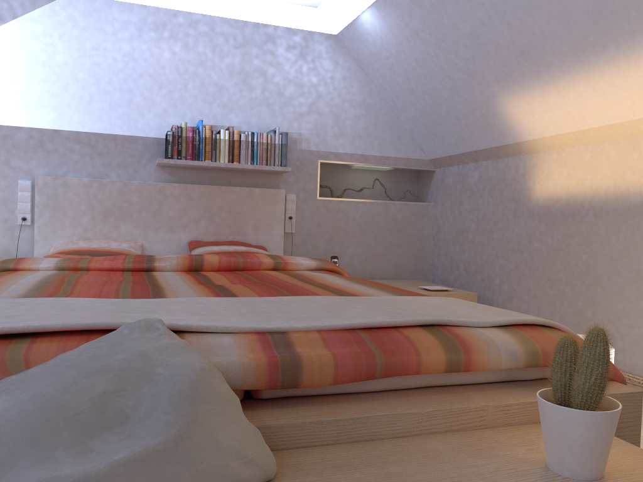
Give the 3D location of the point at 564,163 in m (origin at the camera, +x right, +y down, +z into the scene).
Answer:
(1.42, -0.45, 3.25)

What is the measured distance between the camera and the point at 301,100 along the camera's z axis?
420 cm

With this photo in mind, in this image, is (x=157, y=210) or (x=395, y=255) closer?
(x=157, y=210)

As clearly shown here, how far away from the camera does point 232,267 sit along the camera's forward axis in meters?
2.94

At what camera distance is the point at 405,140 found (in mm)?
4506

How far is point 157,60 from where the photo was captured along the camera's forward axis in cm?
385

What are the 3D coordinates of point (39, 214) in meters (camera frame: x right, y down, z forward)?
(-1.80, -0.17, 3.55)

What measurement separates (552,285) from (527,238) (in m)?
0.36

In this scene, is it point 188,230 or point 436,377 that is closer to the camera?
point 436,377

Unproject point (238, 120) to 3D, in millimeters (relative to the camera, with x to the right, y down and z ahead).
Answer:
(-606, -880, 4053)

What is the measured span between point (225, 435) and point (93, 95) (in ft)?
11.2

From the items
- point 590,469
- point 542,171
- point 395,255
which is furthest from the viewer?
point 395,255

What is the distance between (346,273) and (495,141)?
1.40 metres

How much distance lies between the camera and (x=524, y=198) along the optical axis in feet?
11.7

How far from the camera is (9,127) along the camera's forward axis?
357 cm

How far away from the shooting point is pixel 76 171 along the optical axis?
12.2 ft

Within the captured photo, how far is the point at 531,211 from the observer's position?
3504mm

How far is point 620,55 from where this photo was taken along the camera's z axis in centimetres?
253

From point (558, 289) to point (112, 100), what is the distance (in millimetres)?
3107

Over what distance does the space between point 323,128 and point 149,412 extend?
3607mm

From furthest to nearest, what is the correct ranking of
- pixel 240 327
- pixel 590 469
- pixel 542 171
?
pixel 542 171
pixel 240 327
pixel 590 469

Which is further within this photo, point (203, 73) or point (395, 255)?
point (395, 255)

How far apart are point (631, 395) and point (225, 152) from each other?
3.01 meters
